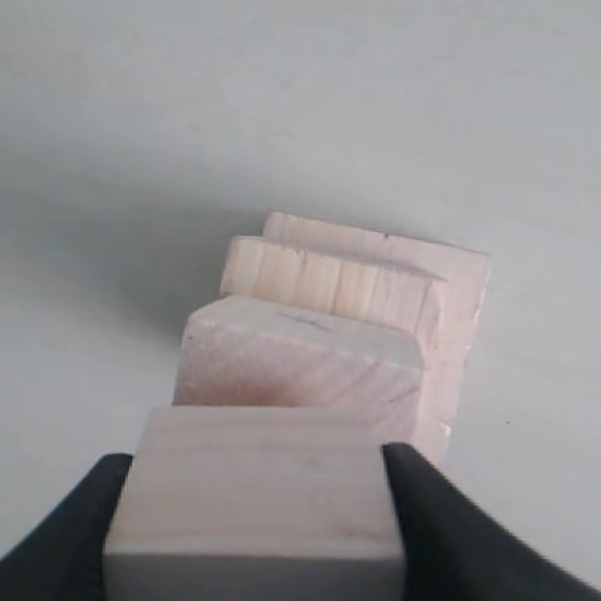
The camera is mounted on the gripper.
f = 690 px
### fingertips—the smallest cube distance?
0.024m away.

